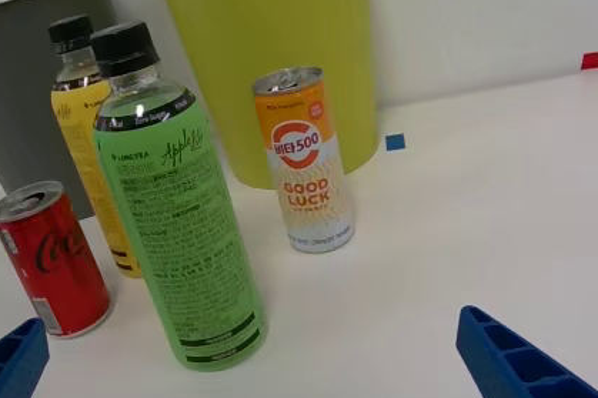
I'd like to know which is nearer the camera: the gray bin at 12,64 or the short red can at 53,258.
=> short red can
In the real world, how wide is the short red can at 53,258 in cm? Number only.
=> 5.0
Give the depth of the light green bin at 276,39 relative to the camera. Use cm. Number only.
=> 46.7
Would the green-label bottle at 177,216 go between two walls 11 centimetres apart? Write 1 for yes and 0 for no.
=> 1
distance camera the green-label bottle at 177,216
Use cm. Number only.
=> 29.4
